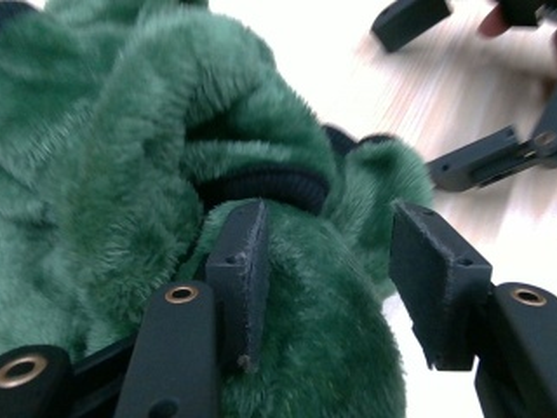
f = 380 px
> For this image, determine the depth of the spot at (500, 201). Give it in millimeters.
179 millimetres from the camera.
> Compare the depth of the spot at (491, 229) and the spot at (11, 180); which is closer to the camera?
The nearer one is the spot at (11, 180).
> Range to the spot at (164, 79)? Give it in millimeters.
That's 82 millimetres.
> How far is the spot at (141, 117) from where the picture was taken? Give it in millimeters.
About 83 millimetres from the camera.
